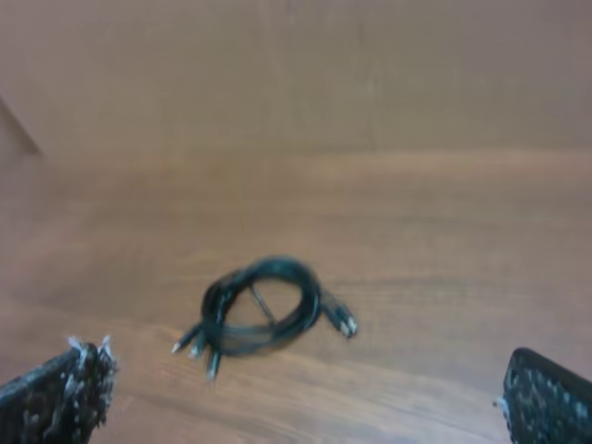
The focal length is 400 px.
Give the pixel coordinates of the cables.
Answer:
(260, 307)

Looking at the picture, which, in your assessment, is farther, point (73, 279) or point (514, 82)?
point (73, 279)

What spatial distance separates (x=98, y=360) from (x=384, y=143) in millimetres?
605

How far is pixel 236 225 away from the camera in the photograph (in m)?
0.593

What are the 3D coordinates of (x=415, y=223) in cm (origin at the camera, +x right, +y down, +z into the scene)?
(15.2, 0.2, 50.5)

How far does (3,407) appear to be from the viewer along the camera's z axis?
0.067 m

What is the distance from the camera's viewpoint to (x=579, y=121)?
1.692 feet

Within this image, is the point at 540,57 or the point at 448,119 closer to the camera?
the point at 540,57

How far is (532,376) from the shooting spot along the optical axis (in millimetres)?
83

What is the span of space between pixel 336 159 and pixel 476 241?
274 millimetres

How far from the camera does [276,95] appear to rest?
2.143ft

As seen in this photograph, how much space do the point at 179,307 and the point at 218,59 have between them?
0.393m

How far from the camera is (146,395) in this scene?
0.421 m

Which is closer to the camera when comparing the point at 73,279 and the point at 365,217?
the point at 365,217

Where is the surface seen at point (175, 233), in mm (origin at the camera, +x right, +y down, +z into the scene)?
(-181, 18, 613)

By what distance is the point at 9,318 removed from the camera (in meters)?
0.564

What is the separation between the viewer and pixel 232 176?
694mm

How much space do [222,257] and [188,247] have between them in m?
0.064
